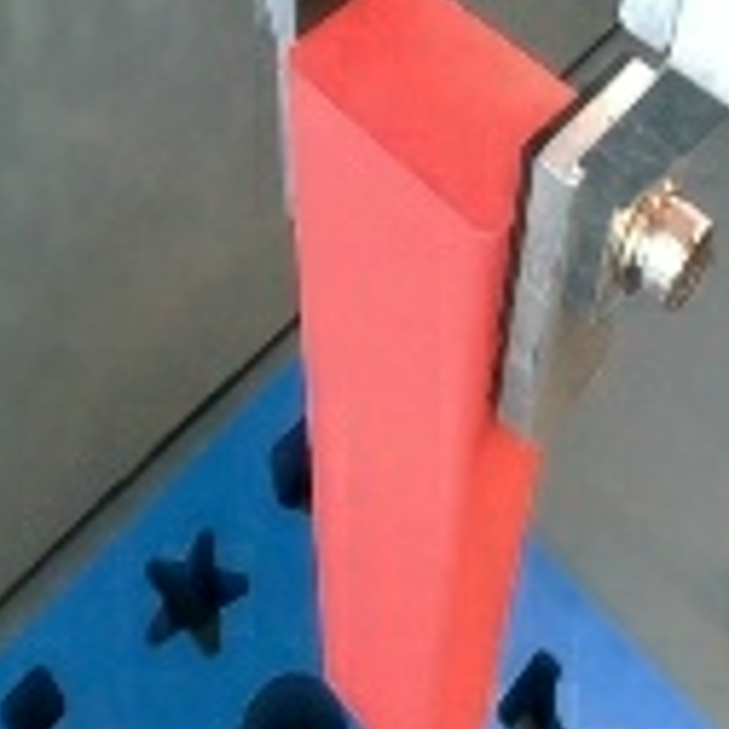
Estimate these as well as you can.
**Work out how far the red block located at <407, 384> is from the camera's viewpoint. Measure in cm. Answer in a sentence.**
I'd say 14.9 centimeters.

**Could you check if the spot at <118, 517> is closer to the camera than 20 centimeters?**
No

